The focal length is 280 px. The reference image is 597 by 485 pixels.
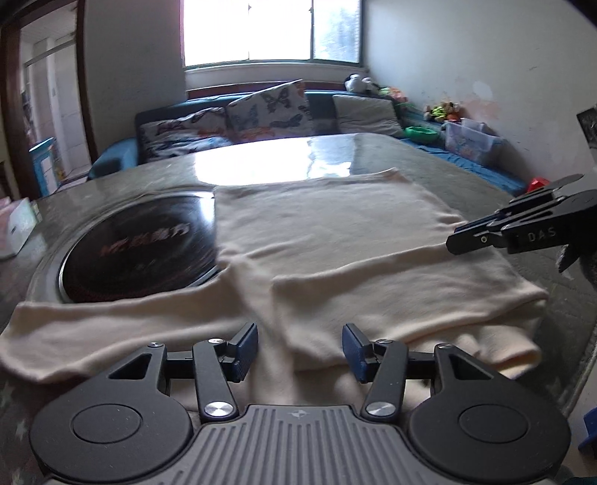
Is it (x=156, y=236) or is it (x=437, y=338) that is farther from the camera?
(x=156, y=236)

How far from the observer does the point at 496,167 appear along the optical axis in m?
1.640

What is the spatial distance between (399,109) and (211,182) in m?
2.497

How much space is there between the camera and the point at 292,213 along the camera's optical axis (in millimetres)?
308

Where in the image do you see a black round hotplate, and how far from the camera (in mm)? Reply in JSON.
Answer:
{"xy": [141, 245], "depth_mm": 277}

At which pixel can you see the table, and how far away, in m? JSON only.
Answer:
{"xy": [428, 163], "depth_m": 0.514}

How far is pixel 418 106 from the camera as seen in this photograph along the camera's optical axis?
2.242m

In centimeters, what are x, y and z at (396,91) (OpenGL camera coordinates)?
(95.0, 169.8, -226.0)

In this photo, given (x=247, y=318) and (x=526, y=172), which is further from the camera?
(x=526, y=172)

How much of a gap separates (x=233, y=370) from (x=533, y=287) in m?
0.262

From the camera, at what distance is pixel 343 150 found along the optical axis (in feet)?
1.825

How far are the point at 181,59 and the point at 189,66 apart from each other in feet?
2.351

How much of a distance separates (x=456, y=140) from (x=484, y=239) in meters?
2.092

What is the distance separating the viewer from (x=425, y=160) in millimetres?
526

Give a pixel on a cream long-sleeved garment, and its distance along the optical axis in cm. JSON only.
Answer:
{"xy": [324, 239], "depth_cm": 26.7}

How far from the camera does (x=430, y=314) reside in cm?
18.7

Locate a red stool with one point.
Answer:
(539, 182)

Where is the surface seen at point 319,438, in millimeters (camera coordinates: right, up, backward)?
(4, -40, -54)

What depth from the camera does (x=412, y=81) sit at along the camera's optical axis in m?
2.185

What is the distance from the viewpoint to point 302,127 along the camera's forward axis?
6.295 ft

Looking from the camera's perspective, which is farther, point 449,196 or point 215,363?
point 449,196
